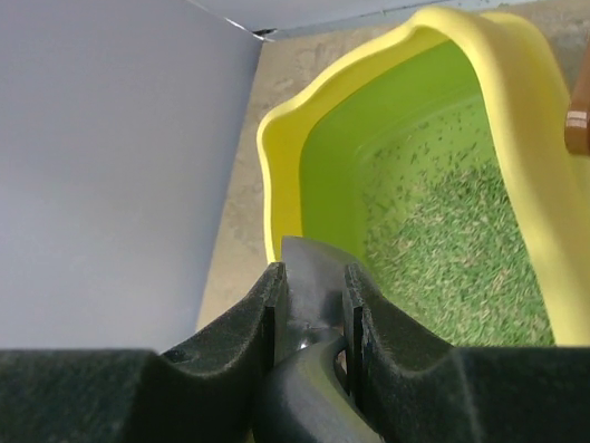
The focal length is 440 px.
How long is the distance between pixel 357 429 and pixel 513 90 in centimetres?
25.7

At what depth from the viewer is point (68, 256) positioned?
0.657m

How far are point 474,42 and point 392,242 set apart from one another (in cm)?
24.4

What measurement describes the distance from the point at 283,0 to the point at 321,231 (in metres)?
0.347

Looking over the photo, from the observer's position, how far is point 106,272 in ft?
2.283

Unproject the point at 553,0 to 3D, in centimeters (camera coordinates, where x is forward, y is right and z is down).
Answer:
(39.0, 24.0, -20.5)

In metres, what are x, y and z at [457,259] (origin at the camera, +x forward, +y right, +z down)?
(0.403, 0.153, 0.036)

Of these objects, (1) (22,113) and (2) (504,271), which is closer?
(2) (504,271)

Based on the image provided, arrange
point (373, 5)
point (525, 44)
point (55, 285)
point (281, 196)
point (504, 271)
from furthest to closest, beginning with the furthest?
point (55, 285) > point (373, 5) > point (281, 196) > point (504, 271) > point (525, 44)

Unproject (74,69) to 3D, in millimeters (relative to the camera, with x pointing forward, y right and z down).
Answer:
(618, -305, -210)

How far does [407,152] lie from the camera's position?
478 millimetres

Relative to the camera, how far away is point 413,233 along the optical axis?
452mm

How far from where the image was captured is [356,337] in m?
0.104

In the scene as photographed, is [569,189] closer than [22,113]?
Yes

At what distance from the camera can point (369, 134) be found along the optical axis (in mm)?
498

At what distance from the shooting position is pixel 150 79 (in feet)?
2.241

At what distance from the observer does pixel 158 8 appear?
2.202 ft

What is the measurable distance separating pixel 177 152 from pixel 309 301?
630 mm

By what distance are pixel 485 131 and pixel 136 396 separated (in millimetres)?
435

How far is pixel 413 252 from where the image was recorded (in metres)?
0.447

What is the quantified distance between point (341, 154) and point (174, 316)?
1.482ft

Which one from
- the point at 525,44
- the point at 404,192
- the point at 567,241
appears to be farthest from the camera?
the point at 404,192

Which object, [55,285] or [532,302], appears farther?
[55,285]
